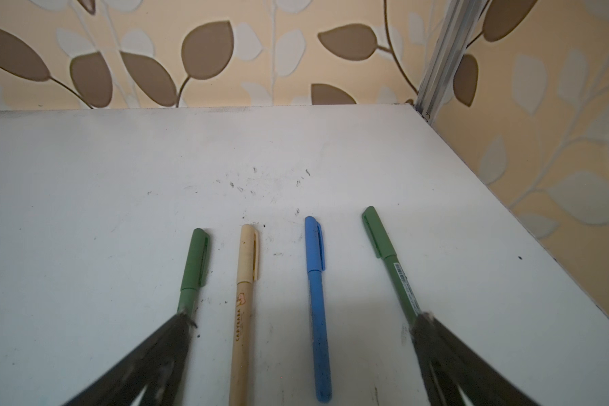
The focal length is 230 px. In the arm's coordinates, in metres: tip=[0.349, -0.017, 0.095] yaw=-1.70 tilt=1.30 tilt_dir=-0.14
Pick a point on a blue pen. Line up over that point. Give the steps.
Blue pen: at (316, 309)
Spot straight below the gripper: (294, 378)
Offset right in the image ≈ 0.016 m
Offset up in the image ≈ 0.038 m
Image right, in the arm's axes = (cos(yaw), sin(yaw)) = (cos(-1.70), sin(-1.70)) = (-0.129, -0.992)
Image up, in the arm's axes = (-sin(yaw), cos(yaw)) = (0.992, -0.129)
Move = offset right × image right + offset up × image up = 0.016 × (-0.129, -0.992) + 0.038 × (0.992, -0.129) = (0.036, -0.021) m
New position = tip + move = (0.349, -0.017) + (0.036, -0.021) = (0.385, -0.038) m
Distance to move = √(0.036² + (-0.021)²) = 0.042 m
Already lined up (within 0.02 m)? 0.042 ≥ 0.02, so no
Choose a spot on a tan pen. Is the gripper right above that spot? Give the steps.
Tan pen: at (246, 302)
Spot straight below the gripper: (294, 378)
Offset right in the image ≈ -0.038 m
Offset up in the image ≈ 0.043 m
Image right, in the arm's axes = (cos(yaw), sin(yaw)) = (cos(-1.70), sin(-1.70)) = (-0.129, -0.992)
Image up, in the arm's axes = (-sin(yaw), cos(yaw)) = (0.992, -0.129)
Move = offset right × image right + offset up × image up = -0.038 × (-0.129, -0.992) + 0.043 × (0.992, -0.129) = (0.048, 0.032) m
New position = tip + move = (0.349, -0.017) + (0.048, 0.032) = (0.397, 0.015) m
Distance to move = √(0.048² + 0.032²) = 0.058 m
Lined up (within 0.02 m)? 0.058 ≥ 0.02, so no
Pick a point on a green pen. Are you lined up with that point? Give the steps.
Green pen: at (194, 267)
Spot straight below the gripper: (294, 378)
Offset right in the image ≈ -0.088 m
Offset up in the image ≈ 0.071 m
Image right, in the arm's axes = (cos(yaw), sin(yaw)) = (cos(-1.70), sin(-1.70)) = (-0.129, -0.992)
Image up, in the arm's axes = (-sin(yaw), cos(yaw)) = (0.992, -0.129)
Move = offset right × image right + offset up × image up = -0.088 × (-0.129, -0.992) + 0.071 × (0.992, -0.129) = (0.082, 0.078) m
New position = tip + move = (0.349, -0.017) + (0.082, 0.078) = (0.431, 0.061) m
Distance to move = √(0.082² + 0.078²) = 0.113 m
Lined up (within 0.02 m)? 0.113 ≥ 0.02, so no
